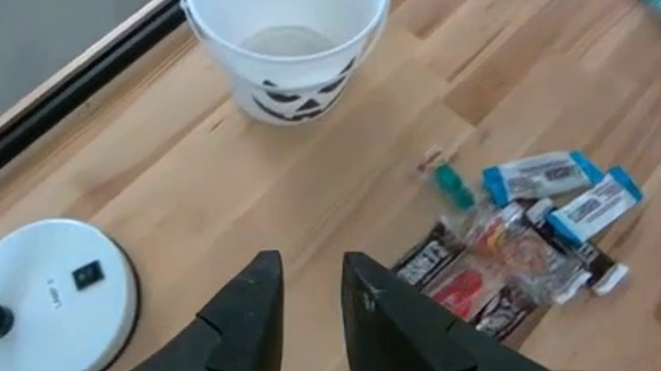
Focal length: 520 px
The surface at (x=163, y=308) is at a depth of 38.5 cm.
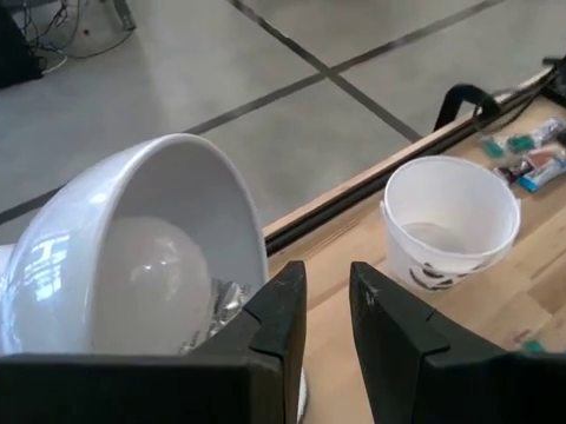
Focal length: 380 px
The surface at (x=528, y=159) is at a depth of 60.2 cm.
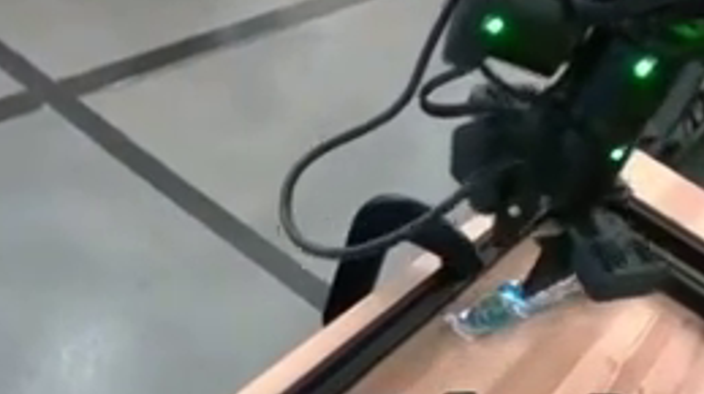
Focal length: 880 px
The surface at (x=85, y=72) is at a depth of 238.6 cm.
